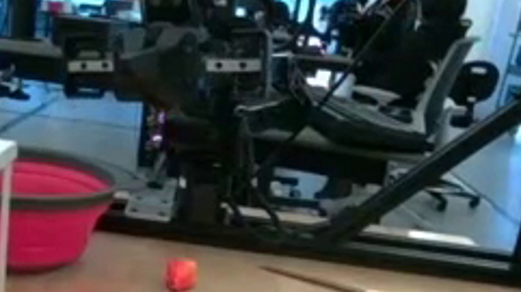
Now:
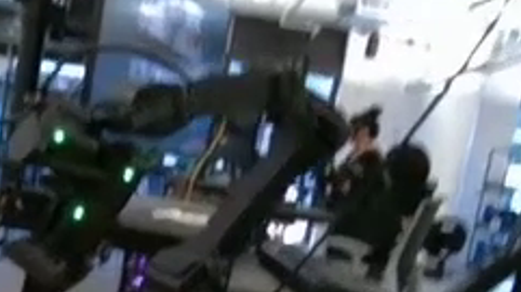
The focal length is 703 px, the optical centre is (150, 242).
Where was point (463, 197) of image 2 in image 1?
[496, 39]
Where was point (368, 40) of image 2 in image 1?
out of view
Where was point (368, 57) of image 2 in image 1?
out of view
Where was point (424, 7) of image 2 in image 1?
out of view
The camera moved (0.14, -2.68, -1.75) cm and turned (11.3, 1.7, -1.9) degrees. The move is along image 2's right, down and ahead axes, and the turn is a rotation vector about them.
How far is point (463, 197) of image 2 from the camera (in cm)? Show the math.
In image 1: (496, 39)
Lens distortion: small
Without the rotation = (496, 39) rotated by (-11.3, -1.7, 1.9) degrees = (463, 195)
Parallax in y = 195 − 197 = -2 px, too small to triangulate
Depth by eye ≈ 477.1 cm
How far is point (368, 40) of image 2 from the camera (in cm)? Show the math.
In image 1: out of view, so can't triangulate
Depth by eye ≈ 497.2 cm
